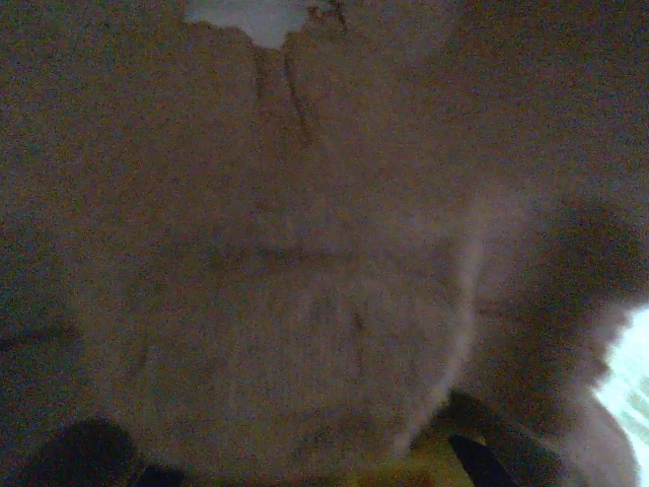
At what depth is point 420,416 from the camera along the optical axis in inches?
2.63

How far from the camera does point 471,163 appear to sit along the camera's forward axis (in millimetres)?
73

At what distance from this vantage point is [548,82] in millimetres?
70

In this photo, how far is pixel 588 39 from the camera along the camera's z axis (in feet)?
0.217

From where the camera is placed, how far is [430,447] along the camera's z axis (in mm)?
60

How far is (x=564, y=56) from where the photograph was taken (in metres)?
0.068

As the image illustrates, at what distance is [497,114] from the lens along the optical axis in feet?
0.236

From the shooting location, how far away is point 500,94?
0.232 feet

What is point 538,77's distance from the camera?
69mm
